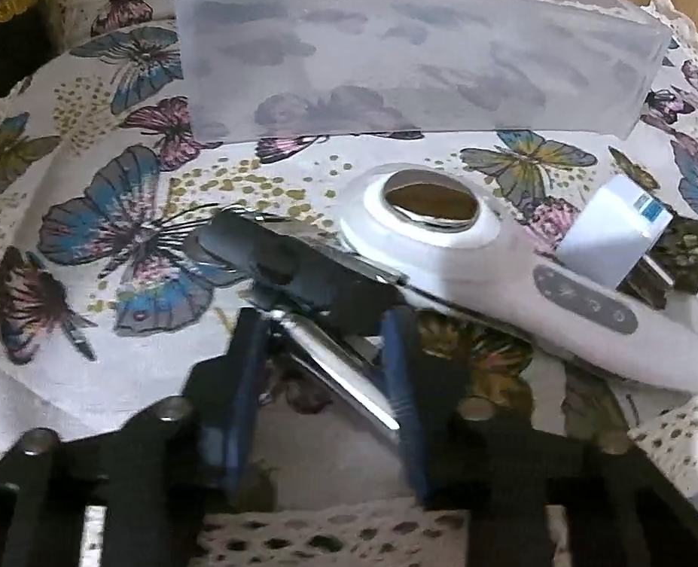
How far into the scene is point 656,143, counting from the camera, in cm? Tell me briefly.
23.4 cm, roughly.
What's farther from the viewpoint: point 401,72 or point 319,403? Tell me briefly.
That would be point 401,72.
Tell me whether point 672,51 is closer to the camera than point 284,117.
no
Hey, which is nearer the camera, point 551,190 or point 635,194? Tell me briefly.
Point 635,194 is in front.
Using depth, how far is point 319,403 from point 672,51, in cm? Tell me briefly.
Approximately 48.8 cm.
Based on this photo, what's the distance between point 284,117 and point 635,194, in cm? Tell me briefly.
About 14.7 cm apart.
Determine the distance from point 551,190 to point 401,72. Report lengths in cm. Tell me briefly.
Roughly 8.7 cm in a straight line.
